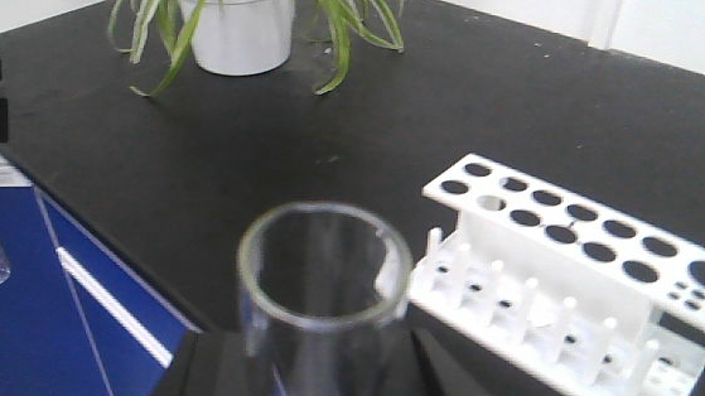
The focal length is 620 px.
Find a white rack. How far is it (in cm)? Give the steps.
Position in the image: (549, 276)
Opposite edges: (515, 365), (603, 206)
Size in pixels = sqrt((603 - 515)^2 + (365 - 206)^2) = 182 px
True size ≈ 13.8 cm
Depth = focal length * true size / size in pixels = 620 * 13.8 / 182 = 47.0 cm
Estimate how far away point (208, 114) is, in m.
0.797
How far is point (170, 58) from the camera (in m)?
0.930
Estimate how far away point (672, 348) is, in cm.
47.6
